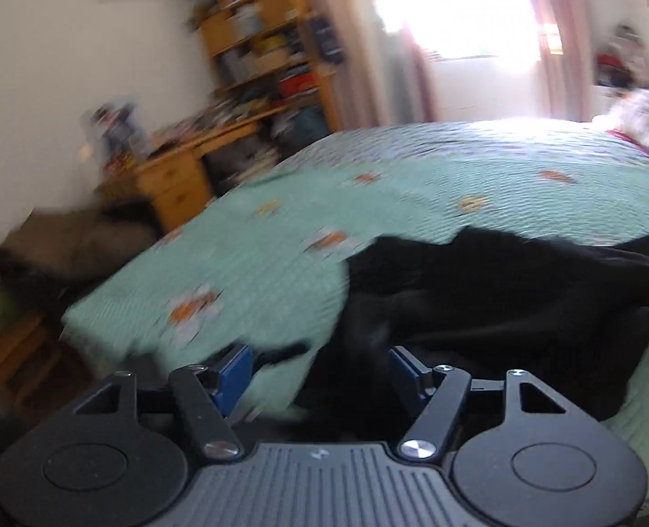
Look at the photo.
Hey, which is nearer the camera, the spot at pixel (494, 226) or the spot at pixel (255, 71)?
the spot at pixel (494, 226)
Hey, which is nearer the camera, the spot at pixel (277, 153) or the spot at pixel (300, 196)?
the spot at pixel (300, 196)
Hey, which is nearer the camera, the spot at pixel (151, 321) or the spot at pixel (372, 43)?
the spot at pixel (151, 321)
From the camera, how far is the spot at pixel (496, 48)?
2.01 m
